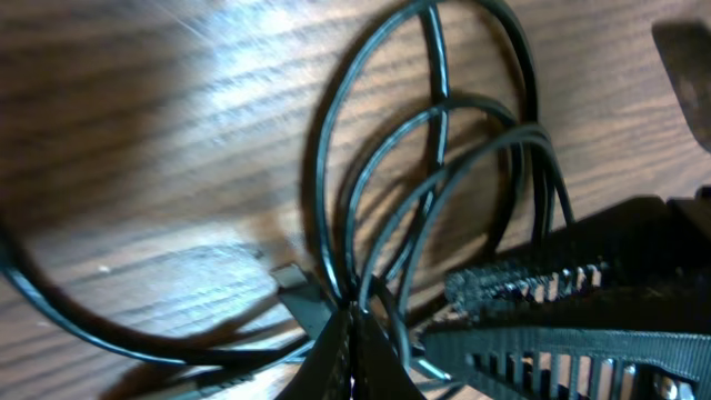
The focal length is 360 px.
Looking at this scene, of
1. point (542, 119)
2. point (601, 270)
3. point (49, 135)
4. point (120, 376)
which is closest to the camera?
point (49, 135)

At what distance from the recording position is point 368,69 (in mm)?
111

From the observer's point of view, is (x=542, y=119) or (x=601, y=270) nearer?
(x=601, y=270)

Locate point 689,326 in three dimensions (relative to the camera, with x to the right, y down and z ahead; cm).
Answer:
(7.1, 2.7, 7.6)

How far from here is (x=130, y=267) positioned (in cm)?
9.7

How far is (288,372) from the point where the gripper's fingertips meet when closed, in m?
0.061

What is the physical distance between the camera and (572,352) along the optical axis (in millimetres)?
92

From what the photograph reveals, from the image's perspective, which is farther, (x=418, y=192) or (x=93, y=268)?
(x=418, y=192)

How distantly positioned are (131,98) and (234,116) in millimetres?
24

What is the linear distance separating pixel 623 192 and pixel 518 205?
0.104 meters

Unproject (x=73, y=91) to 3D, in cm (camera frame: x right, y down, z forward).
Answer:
(-6.2, -2.4, 7.8)

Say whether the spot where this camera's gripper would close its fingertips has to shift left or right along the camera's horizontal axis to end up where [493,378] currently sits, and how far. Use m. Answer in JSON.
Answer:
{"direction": "right", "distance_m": 0.043}

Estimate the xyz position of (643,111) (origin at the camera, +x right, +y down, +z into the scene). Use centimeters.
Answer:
(16.1, -5.0, 20.0)

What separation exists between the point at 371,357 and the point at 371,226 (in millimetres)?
69

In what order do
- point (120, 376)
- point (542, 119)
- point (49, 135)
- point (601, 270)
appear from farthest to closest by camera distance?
1. point (542, 119)
2. point (601, 270)
3. point (120, 376)
4. point (49, 135)

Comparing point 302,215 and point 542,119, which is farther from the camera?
point 542,119

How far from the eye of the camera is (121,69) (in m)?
0.081

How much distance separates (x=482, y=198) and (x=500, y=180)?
0.012 meters

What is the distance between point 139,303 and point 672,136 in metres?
0.303

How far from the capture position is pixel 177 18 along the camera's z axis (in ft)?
0.271

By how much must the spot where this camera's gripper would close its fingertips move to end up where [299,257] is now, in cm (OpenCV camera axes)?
(-1.8, -1.5, 2.7)

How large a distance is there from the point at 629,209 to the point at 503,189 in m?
0.048

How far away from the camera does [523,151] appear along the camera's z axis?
158 mm

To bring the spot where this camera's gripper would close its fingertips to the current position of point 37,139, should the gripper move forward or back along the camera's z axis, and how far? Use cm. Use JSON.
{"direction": "back", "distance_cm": 1.7}

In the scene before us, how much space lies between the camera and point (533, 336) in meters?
0.098

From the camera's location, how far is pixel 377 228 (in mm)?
135

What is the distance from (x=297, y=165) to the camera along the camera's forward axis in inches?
4.34
